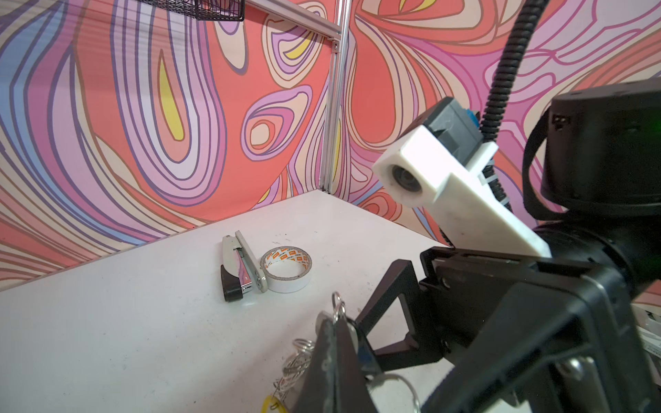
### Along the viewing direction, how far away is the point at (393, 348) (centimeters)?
Approximately 15.5cm.

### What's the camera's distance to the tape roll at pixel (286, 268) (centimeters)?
It's about 43.1cm away.

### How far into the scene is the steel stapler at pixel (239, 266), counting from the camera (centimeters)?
I'd say 38.4cm.

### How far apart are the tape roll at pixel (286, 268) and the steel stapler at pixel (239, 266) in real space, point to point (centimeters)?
My estimate is 8.4cm.

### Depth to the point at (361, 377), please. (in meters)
It's roughly 0.065m from the lens.

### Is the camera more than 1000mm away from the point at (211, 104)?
No

